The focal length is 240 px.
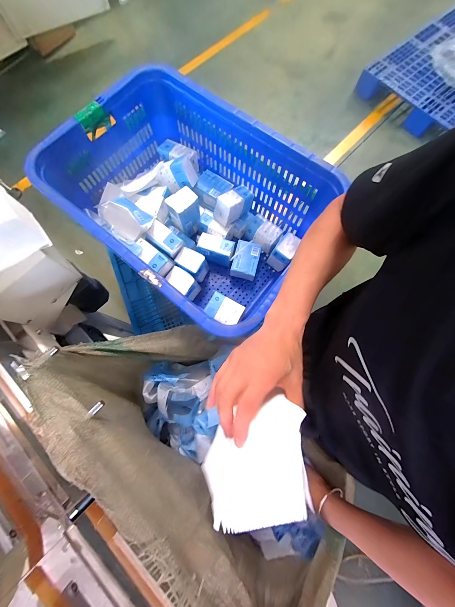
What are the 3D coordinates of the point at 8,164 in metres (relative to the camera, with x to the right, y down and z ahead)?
(-1.703, -1.081, 1.852)

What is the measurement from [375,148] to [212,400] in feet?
6.595

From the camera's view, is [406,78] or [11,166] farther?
[11,166]

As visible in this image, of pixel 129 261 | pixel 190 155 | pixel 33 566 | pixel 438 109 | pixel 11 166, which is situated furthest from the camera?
pixel 11 166

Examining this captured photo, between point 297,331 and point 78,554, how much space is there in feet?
1.605

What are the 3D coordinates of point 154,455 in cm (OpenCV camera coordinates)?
(-13.7, 28.5, 44.7)

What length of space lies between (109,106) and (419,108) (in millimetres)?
1983

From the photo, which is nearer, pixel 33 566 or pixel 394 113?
pixel 33 566

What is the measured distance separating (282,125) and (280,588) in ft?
6.893

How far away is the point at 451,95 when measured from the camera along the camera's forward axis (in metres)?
1.619

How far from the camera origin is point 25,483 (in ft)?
1.327

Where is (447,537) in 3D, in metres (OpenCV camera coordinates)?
(0.161, 0.171, 0.175)

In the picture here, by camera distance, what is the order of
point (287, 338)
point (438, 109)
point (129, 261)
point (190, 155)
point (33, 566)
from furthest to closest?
point (438, 109) → point (190, 155) → point (129, 261) → point (33, 566) → point (287, 338)

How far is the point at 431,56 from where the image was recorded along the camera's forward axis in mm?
1685

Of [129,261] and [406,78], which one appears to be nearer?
[129,261]

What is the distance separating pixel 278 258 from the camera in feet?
2.655

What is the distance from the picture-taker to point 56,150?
640 millimetres

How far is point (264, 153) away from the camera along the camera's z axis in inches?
26.02

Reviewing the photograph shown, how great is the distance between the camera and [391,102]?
1.745 metres

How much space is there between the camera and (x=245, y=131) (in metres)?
0.646

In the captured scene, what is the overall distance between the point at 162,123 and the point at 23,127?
1831 mm

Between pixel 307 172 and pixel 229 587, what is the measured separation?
823mm

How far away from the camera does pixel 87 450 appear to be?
14.11 inches
